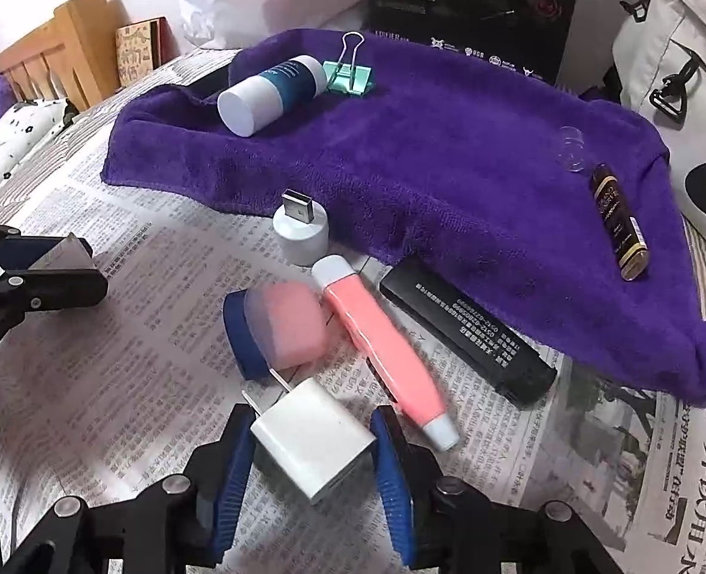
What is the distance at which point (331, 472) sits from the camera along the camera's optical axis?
92 mm

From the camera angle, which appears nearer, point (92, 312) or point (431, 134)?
point (92, 312)

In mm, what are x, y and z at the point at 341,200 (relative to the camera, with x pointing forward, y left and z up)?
(150, 4, 36)

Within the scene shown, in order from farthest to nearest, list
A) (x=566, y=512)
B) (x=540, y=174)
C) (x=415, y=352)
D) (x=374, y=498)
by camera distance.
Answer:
(x=540, y=174)
(x=415, y=352)
(x=374, y=498)
(x=566, y=512)

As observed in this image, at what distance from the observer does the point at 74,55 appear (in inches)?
21.32

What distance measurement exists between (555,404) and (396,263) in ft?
0.300

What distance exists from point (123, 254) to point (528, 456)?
0.700 ft

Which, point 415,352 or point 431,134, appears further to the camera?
point 431,134

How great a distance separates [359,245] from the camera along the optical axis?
165 millimetres

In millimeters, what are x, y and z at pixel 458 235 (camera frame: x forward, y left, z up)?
(134, -40, 20)

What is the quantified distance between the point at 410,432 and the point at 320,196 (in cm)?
10.1

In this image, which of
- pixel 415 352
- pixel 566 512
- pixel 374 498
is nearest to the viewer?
pixel 566 512

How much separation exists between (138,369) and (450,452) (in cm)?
12.7

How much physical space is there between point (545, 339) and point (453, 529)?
0.338 feet

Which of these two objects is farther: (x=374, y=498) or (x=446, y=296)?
(x=446, y=296)

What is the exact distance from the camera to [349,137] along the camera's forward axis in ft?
0.725

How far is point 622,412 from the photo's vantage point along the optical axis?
124 millimetres

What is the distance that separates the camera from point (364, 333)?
5.23 inches

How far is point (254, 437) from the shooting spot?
10.4 centimetres

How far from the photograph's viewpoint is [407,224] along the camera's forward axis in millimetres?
143

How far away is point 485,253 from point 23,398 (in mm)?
211

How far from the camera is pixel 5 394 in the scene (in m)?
0.113

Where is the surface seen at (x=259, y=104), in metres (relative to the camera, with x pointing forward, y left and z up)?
(0.206, 0.055, 0.116)
